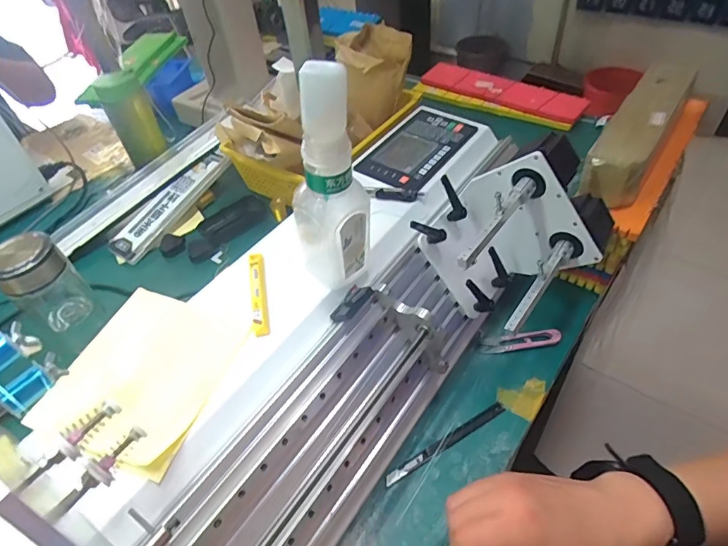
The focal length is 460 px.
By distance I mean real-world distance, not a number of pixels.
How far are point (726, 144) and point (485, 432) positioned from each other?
208.1 cm

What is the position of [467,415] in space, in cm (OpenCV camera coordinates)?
(11.3, 15.6, 50.3)

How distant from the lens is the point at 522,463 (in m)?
0.627

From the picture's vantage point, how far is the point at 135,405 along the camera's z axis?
0.397m

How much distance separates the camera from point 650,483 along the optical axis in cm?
36.1

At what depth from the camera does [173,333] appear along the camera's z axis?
1.424ft

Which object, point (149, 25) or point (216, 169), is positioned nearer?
point (216, 169)

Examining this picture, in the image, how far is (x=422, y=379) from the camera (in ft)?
1.634

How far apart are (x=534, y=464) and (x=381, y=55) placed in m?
0.664

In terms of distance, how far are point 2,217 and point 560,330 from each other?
0.901 m

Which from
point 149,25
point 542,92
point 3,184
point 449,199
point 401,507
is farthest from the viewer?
point 149,25

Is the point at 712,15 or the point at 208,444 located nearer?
the point at 208,444

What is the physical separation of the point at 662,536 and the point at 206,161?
761 mm

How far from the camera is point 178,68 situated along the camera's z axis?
1.048m

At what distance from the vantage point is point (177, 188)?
757mm

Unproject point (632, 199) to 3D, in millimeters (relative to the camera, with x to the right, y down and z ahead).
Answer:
(313, -86, 538)

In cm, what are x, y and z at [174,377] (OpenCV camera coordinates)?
(-17.0, 9.4, 41.5)

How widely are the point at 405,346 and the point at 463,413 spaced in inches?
4.18

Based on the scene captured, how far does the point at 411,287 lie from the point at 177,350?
24.8 cm

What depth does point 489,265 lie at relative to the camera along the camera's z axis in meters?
0.548

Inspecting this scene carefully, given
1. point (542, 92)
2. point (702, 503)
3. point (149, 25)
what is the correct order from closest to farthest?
point (702, 503) → point (542, 92) → point (149, 25)

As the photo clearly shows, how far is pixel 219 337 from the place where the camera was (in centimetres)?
43.2

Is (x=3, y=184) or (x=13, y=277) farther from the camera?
(x=3, y=184)
